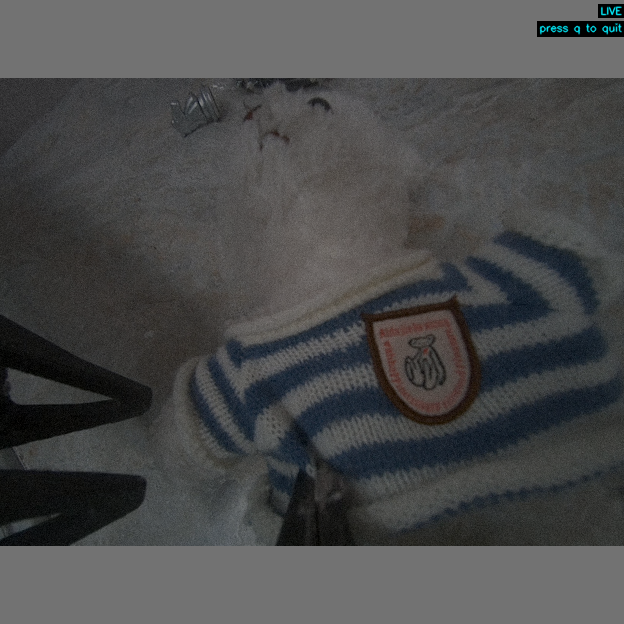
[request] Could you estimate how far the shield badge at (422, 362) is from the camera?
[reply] 8 centimetres.
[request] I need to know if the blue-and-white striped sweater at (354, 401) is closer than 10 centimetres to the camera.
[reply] Yes.
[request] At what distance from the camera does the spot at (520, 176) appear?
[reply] 20 centimetres.
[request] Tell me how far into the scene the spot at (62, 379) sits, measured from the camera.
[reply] 11 centimetres.
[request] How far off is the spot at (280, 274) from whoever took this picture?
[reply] 12 centimetres.
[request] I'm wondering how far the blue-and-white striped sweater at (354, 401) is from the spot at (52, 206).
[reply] 41 centimetres.
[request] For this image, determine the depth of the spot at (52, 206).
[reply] 31 centimetres.
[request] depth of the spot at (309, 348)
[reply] 10 centimetres.
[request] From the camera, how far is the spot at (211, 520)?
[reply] 15 centimetres.
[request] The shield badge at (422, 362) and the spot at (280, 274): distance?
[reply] 7 centimetres.
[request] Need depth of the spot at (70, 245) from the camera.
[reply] 28 centimetres.
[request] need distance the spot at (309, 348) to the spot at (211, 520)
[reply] 14 centimetres.
